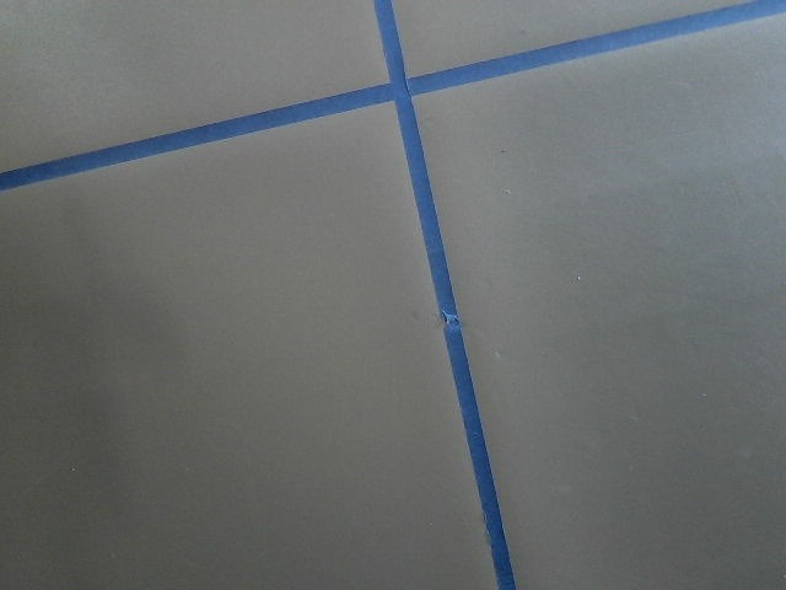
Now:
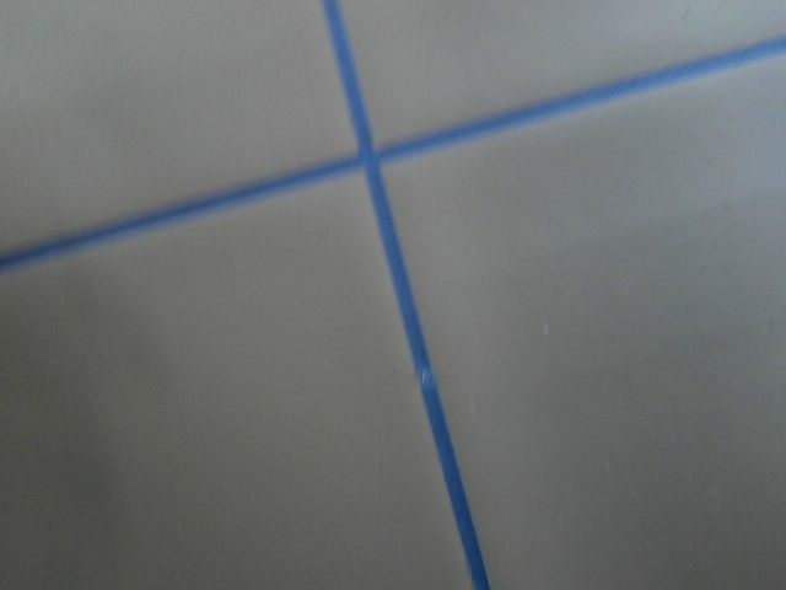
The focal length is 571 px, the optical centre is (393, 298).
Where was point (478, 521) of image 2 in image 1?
[497, 472]
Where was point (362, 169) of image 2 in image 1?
[393, 96]
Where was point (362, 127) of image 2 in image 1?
[396, 52]
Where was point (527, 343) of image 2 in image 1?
[558, 290]
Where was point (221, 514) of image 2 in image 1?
[232, 453]
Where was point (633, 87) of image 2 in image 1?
[685, 23]
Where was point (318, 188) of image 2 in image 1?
[346, 116]
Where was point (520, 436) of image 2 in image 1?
[545, 387]
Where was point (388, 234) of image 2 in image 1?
[418, 168]
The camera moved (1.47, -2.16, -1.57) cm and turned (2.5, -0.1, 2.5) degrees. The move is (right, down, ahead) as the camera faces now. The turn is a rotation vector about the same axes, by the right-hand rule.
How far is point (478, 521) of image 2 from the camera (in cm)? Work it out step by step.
Match in image 1: (497, 472)
Lens distortion: small
Corrected for the turn = (497, 472) rotated by (-2.5, 0.1, -2.5) degrees = (508, 495)
Shift in x = 508 - 478 = 30 px
Pixels from centre = 508 - 393 = 115 px
Depth = (focal length · move right - pixels from centre · move ahead) / shift = (571 · 1.47 - 115 · (-1.57)) / 30 = (839.37 - (-180.55)) / 30 = 1019.92 / 30 = 34.0 cm
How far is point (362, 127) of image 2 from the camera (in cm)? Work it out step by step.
Match in image 1: (396, 52)
Lens distortion: small
Corrected for the turn = (396, 52) rotated by (-2.5, 0.1, -2.5) degrees = (387, 81)
Shift in y = 81 - 127 = -46 px
Pixels from centre = 81 - 298 = -217 px
Depth = (focal length · move down - pixels from centre · move ahead) / shift = (571 · (-2.16) - (-217) · (-1.57)) / (-46) = (-1233.36 - 340.69) / (-46) = -1574.05 / (-46) = 34.2 cm
